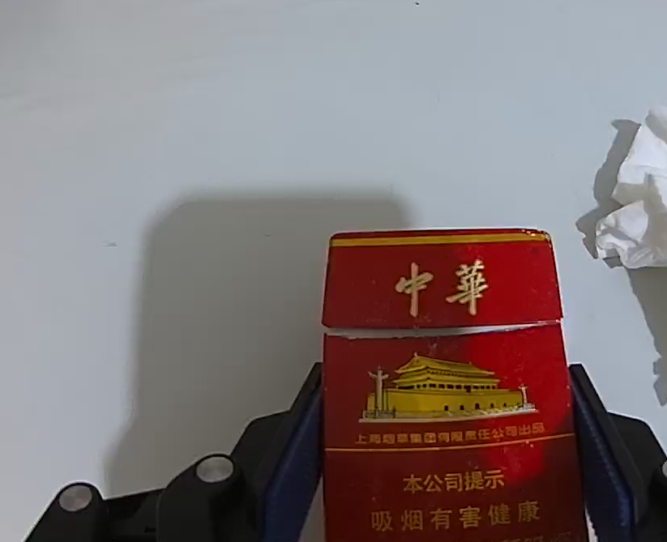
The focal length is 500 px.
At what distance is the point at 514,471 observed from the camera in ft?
0.300

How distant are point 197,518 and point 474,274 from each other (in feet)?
0.258

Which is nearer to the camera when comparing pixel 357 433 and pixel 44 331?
pixel 357 433

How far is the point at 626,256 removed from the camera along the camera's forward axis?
0.450 feet

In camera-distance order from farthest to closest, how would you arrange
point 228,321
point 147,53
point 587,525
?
point 147,53 → point 228,321 → point 587,525

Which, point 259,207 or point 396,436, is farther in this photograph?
point 259,207

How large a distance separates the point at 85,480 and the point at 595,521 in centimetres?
14.9

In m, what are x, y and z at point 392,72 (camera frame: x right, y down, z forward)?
(0.023, -0.085, 0.202)

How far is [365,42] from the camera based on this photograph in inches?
8.43

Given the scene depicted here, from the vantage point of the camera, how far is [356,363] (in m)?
0.109

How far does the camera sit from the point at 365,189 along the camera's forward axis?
17.4 centimetres

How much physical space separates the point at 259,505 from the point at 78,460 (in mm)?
104

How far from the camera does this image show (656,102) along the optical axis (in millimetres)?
175

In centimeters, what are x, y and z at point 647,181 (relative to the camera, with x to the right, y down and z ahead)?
(9.7, -2.8, 13.2)

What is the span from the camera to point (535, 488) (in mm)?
89

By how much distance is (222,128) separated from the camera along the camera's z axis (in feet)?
0.655

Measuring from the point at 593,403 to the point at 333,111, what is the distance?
0.150 metres

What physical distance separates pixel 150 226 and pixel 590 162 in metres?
0.169

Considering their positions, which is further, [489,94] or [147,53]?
[147,53]

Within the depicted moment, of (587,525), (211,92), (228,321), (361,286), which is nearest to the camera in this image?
(587,525)

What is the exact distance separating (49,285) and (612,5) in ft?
1.000

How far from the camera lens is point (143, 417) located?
0.148 meters

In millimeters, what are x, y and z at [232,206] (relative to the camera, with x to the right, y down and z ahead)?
(-38, -23, 180)
